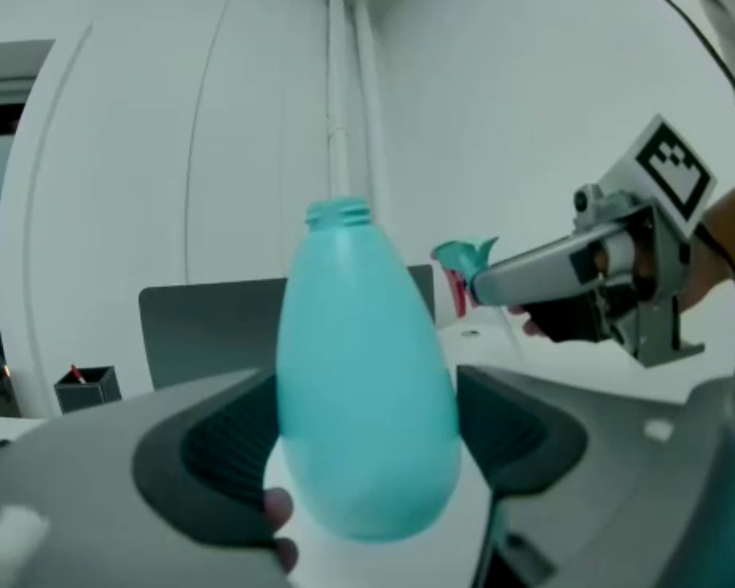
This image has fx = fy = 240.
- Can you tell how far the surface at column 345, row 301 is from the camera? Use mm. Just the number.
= 90
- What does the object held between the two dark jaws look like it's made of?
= It looks like it's made of smooth plastic.
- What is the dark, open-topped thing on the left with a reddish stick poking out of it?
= A pen holder
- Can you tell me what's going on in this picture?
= A gripper in the foreground holds an upright teal bottle with its threaded neck uncovered. On the right, a second hand-held gripper with a black-and-white marker on it holds a teal and pink spray nozzle. Behind them is a pale room with white walls, pipes and a dark grey panel.
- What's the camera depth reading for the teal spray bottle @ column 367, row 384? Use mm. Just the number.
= 88
